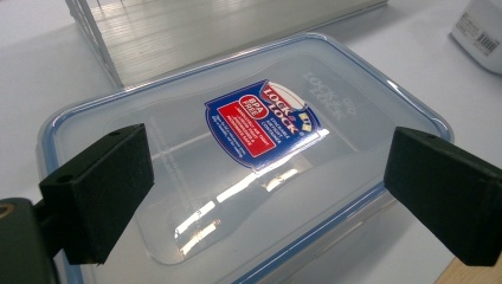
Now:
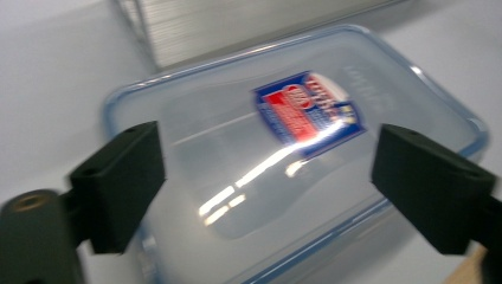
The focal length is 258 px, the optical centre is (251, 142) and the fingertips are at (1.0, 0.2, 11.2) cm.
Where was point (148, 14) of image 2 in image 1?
[116, 35]
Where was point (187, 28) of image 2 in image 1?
[155, 46]
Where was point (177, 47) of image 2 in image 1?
[143, 65]
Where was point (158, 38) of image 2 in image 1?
[124, 57]
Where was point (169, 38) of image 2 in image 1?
[137, 57]
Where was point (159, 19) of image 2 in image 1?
[127, 39]
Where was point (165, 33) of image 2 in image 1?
[132, 52]
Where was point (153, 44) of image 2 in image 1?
[119, 64]
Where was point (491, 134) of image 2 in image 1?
[453, 132]
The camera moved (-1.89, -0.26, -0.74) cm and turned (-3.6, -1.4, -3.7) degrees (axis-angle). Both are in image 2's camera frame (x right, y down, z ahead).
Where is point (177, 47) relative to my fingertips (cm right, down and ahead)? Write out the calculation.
Same point in image 1: (143, 65)
Lens distortion: small
Corrected for the turn = (143, 65) rotated by (3.6, 1.4, 3.7) degrees = (154, 41)
Shift in x = 154 − 177 = -23 px
Pixels from centre = 154 − 251 = -97 px
Depth = (focal length × move right − pixels from centre × move ahead) ÷ shift = (258 × (-1.89) − (-97) × (-0.74)) ÷ (-23) = (-487.62 − 71.78) ÷ (-23) = -559.4 ÷ (-23) = 24.3 cm
Right of the camera = (x − centre x) × depth ÷ focal length = (177 − 251) × 24.3 ÷ 258 = -7.0 cm
Down from the camera = (y − centre y) × depth ÷ focal length = (47 − 142) × 24.3 ÷ 258 = -8.9 cm
From the fingertips = (right, down, depth) − fingertips = (-7.0, -8.9, 24.3) − (1.0, 0.2, 11.2) = (-8.0, -9.1, 13.1) cm
Would closing now pinch that exact spot? no
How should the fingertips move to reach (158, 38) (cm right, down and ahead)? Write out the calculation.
Same point in image 1: (124, 57)
Lens distortion: small
Corrected for the turn = (124, 57) rotated by (3.6, 1.4, 3.7) degrees = (135, 32)
Shift in x = 135 − 158 = -23 px
Pixels from centre = 135 − 251 = -116 px
Depth = (focal length × move right − pixels from centre × move ahead) ÷ shift = (258 × (-1.89) − (-116) × (-0.74)) ÷ (-23) = (-487.62 − 85.84) ÷ (-23) = -573.46 ÷ (-23) = 24.9 cm
Right of the camera = (x − centre x) × depth ÷ focal length = (158 − 251) × 24.9 ÷ 258 = -9.0 cm
Down from the camera = (y − centre y) × depth ÷ focal length = (38 − 142) × 24.9 ÷ 258 = -10.0 cm
From the fingertips = (right, down, depth) − fingertips = (-9.0, -10.0, 24.9) − (1.0, 0.2, 11.2) = (-10.0, -10.2, 13.7) cm
Would closing now pinch that exact spot? no
